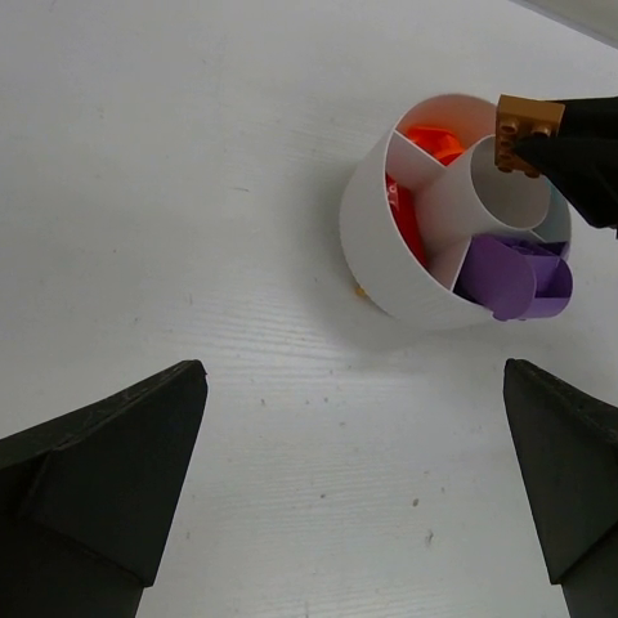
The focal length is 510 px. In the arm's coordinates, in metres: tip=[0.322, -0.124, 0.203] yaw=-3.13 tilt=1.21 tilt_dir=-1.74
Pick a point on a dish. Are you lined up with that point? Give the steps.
Dish: pixel (374, 219)
Going straight down, the gripper lands at: (232, 419)
Error right in the picture ≈ 0.061 m
Error up in the picture ≈ 0.113 m
Picture right, in the arm's axes = (cos(yaw), sin(yaw)) = (cos(-3.13), sin(-3.13)) = (-1.000, -0.012)
Picture up, in the arm's axes = (-sin(yaw), cos(yaw)) = (0.012, -1.000)
Move = error right × picture right + error up × picture up = 0.061 × (-1.000, -0.012) + 0.113 × (0.012, -1.000) = (-0.060, -0.114) m
Target = tip + move = (0.322, -0.124) + (-0.060, -0.114) = (0.262, -0.238) m
Distance to move = √((-0.060)² + (-0.114)²) = 0.129 m
Lined up (within 0.02 m)? 0.129 ≥ 0.02, so no
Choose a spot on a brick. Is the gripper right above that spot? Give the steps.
Brick: pixel (528, 129)
Going straight down, the gripper lands at: (232, 419)
Error right in the picture ≈ 0.110 m
Error up in the picture ≈ 0.136 m
Picture right, in the arm's axes = (cos(yaw), sin(yaw)) = (cos(-3.13), sin(-3.13)) = (-1.000, -0.012)
Picture up, in the arm's axes = (-sin(yaw), cos(yaw)) = (0.012, -1.000)
Move = error right × picture right + error up × picture up = 0.110 × (-1.000, -0.012) + 0.136 × (0.012, -1.000) = (-0.108, -0.137) m
Target = tip + move = (0.322, -0.124) + (-0.108, -0.137) = (0.214, -0.261) m
Distance to move = √((-0.108)² + (-0.137)²) = 0.174 m
Lined up (within 0.02 m)? 0.174 ≥ 0.02, so no
